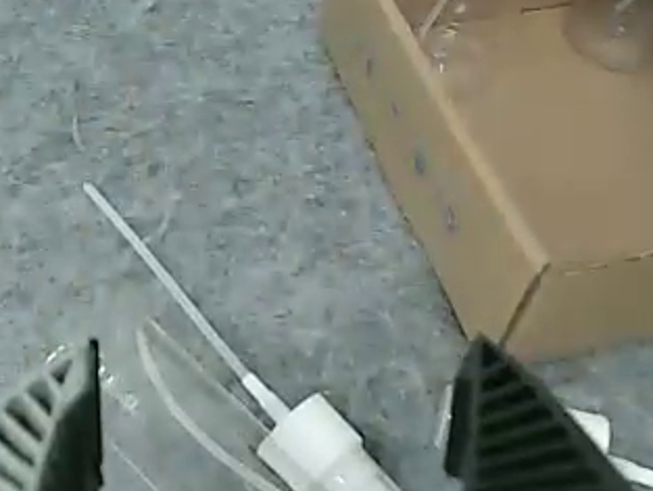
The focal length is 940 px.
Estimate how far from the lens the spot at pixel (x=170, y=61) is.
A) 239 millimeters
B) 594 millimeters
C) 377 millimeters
C

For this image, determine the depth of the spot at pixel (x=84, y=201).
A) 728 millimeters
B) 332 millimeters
B

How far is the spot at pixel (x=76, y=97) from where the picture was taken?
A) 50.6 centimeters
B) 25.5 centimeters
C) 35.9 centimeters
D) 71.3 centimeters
C

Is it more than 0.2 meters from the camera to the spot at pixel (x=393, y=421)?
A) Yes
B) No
A

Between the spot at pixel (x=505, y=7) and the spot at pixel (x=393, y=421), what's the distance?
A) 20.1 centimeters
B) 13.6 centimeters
A

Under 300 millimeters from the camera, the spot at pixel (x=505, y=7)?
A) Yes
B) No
B

